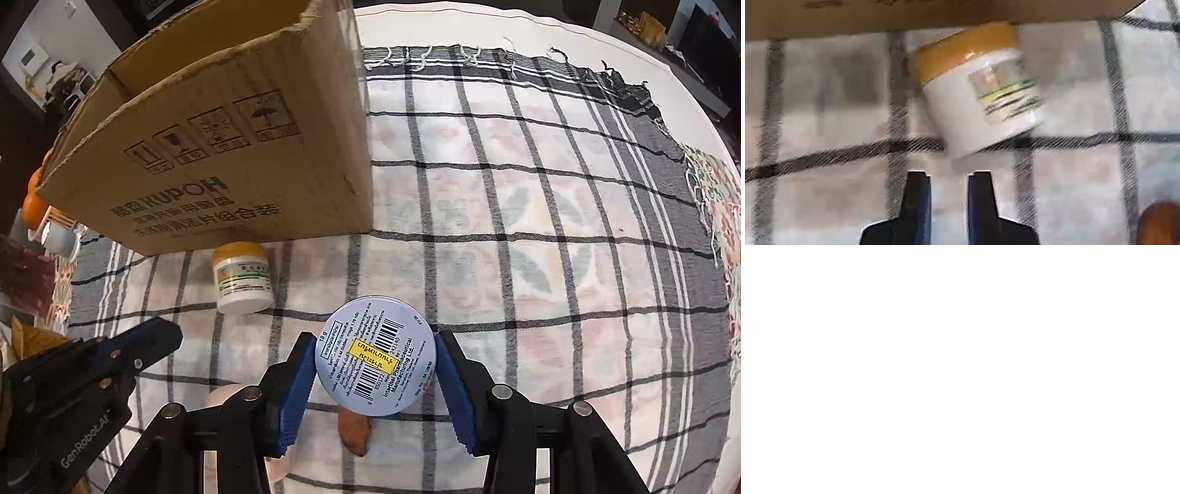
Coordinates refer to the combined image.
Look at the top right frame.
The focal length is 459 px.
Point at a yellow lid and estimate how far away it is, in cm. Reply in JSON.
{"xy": [967, 50], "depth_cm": 16.2}
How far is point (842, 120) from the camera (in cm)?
17.7
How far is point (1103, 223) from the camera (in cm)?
18.6
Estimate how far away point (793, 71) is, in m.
0.178
